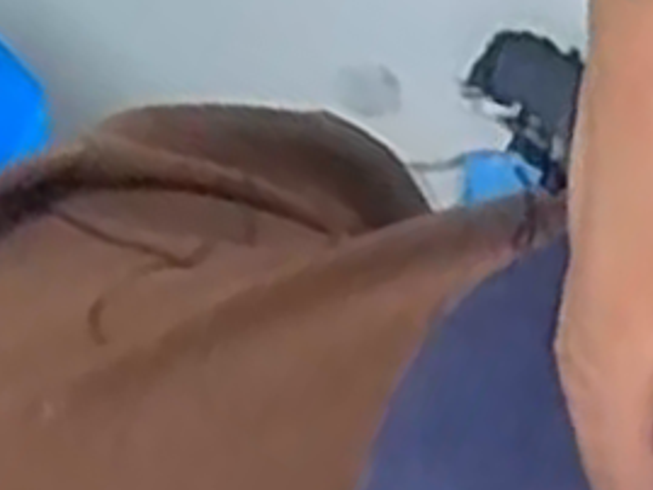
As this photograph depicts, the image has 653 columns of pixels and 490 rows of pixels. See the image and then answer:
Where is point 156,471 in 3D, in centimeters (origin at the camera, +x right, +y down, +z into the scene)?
(-2.9, 3.9, 31.9)

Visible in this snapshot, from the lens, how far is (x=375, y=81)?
0.844 metres

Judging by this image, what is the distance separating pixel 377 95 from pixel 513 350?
558 mm

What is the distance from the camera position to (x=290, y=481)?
31.9cm

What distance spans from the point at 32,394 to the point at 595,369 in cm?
11.9

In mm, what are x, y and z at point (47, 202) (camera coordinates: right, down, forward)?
(-60, -9, 397)

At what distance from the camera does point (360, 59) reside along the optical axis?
0.846m

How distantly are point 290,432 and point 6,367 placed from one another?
0.055 m

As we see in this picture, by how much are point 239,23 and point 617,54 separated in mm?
614

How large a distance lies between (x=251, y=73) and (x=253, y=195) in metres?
0.419

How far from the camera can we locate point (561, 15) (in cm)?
85.4

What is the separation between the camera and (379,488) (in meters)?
0.305

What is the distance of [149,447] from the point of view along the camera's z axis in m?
0.320

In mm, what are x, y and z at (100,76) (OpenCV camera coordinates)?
(-104, -78, 845)

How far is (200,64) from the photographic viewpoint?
846 millimetres

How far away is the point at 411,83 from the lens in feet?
2.760

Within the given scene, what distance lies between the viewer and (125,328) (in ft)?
1.119
